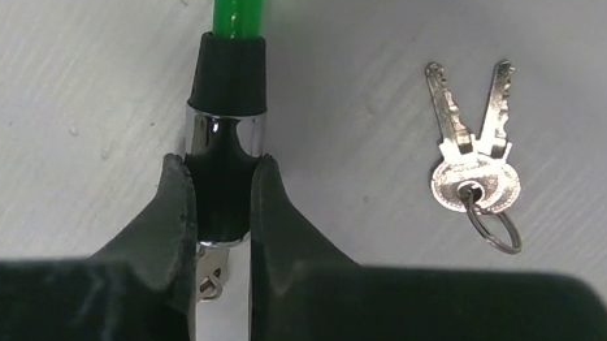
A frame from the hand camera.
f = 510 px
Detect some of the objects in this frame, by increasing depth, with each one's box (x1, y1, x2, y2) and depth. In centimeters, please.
silver key: [473, 61, 521, 215]; 14.3 cm
silver key: [426, 64, 504, 212]; 14.5 cm

